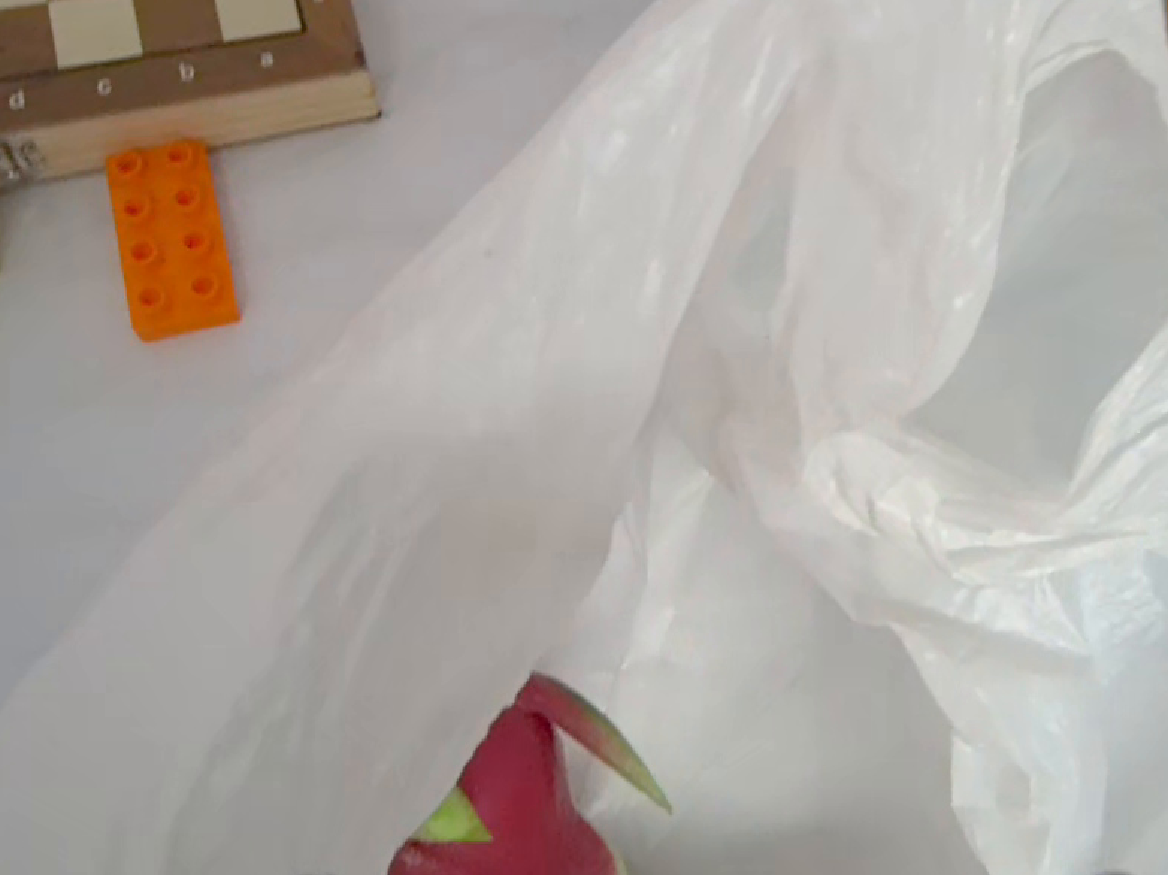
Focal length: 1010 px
**Question:** For an observer opposite the camera and looking at it, does the magenta dragon fruit @ (520, 862) appear to the right of the orange block @ (172, 235)?
**Answer:** no

**Question:** If the photo were mistakenly rotated 180 degrees and then flipped left-to-right, which side of centre would the orange block @ (172, 235) be on, right or left?
**Answer:** left

